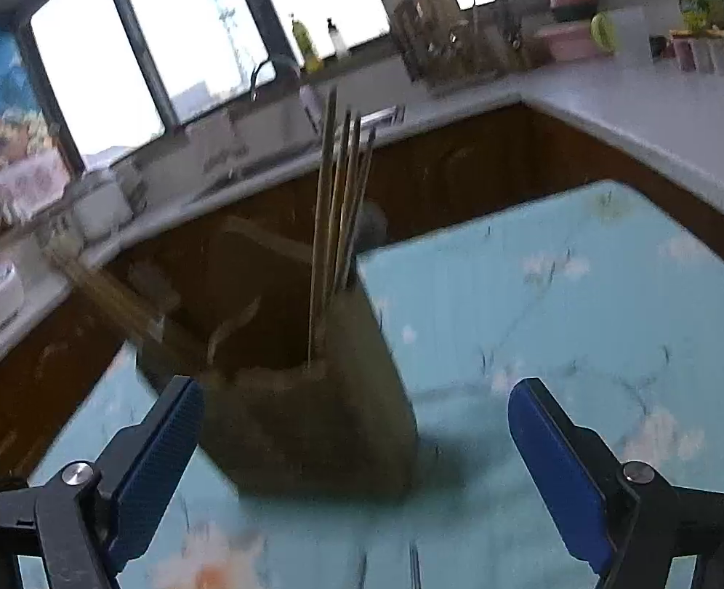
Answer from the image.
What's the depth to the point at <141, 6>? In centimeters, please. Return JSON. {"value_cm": 155.1}
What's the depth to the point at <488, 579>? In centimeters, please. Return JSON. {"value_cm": 18.6}
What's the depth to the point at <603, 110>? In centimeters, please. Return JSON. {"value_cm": 60.1}
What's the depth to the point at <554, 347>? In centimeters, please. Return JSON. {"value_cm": 30.8}
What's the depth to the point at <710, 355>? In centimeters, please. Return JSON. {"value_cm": 22.8}
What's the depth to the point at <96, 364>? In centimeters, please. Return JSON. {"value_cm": 116.8}
